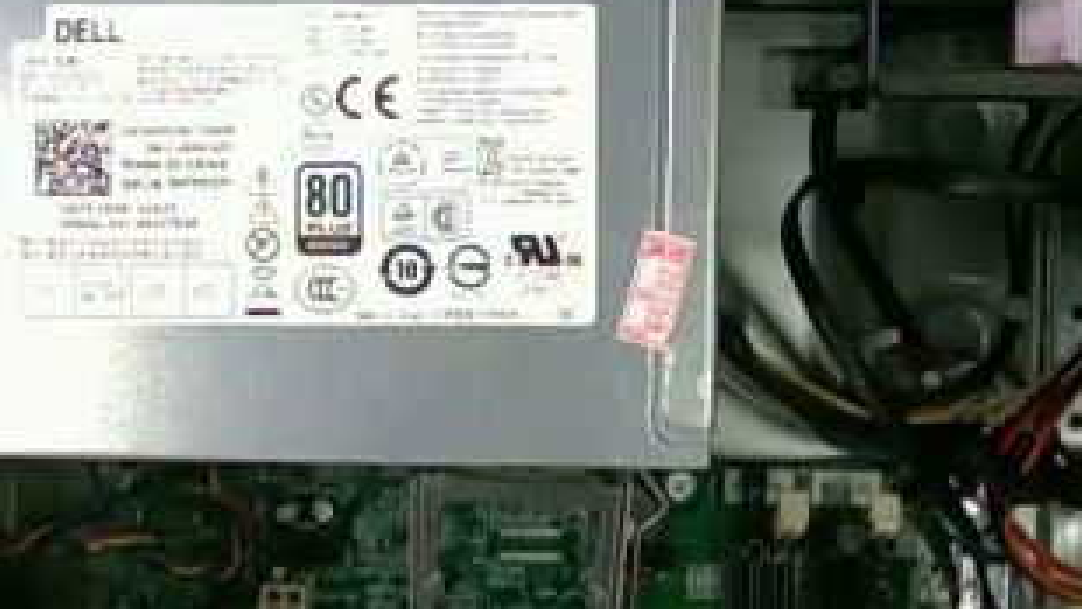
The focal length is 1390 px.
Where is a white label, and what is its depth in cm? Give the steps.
Position in the image: (239, 162)
Edge pixels: (12, 164), (597, 164)
Apparent size = 597 − 12 = 585 px
Physical size ≈ 7.7 cm
Depth = focal length × physical size / apparent size = 1390 × 7.7 / 585 = 18.3 cm
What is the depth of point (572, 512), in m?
0.327
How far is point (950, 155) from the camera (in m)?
0.334
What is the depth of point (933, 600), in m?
0.323
